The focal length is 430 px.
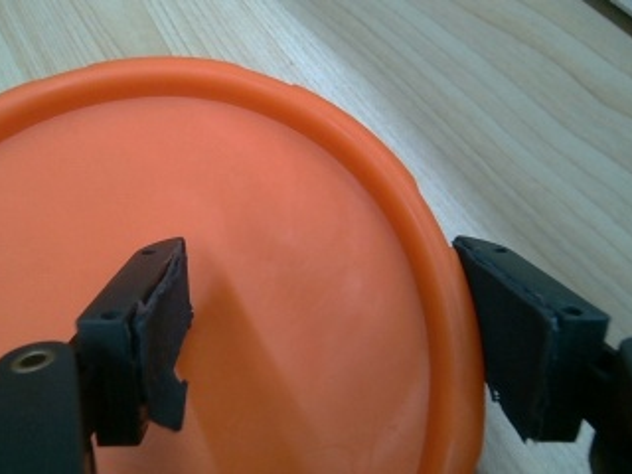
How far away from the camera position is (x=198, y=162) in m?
0.105

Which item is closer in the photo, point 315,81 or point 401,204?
point 401,204

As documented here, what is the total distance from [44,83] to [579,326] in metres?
0.132

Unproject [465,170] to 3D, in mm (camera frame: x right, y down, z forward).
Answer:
(42, -19, 126)

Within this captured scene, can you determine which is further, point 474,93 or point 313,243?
point 474,93

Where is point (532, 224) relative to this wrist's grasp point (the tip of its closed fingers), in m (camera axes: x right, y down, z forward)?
(0.058, -0.010, 0.007)

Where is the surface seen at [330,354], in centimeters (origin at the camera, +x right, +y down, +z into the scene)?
(0.3, 2.4, 8.8)

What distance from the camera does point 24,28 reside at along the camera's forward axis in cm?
14.7

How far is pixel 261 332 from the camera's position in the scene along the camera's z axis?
90mm

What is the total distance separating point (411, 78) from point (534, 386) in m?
0.101

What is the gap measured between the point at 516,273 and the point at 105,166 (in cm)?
9.6

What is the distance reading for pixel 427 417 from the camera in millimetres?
83

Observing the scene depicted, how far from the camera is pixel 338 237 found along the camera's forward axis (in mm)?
96

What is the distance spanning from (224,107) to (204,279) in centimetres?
4.7

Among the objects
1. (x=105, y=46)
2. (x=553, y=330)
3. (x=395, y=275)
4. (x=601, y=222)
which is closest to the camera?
(x=553, y=330)

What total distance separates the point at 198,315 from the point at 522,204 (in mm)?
91

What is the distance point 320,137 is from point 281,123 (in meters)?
0.012

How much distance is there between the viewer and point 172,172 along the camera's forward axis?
0.104 meters

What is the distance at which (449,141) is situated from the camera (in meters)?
0.129

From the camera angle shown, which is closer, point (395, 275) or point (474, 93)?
point (395, 275)

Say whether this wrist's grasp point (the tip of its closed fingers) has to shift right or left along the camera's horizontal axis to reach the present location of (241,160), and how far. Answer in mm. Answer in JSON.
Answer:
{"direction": "left", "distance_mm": 18}

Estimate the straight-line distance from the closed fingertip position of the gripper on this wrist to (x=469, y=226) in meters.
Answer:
0.043

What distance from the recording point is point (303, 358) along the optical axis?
0.288 feet

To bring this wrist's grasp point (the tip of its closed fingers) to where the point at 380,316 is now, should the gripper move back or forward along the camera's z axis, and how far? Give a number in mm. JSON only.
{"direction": "back", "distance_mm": 23}

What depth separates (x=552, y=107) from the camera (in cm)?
13.4

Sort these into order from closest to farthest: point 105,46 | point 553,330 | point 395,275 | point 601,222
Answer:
point 553,330, point 395,275, point 601,222, point 105,46

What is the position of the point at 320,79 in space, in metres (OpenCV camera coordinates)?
(0.001, -0.050, 0.138)
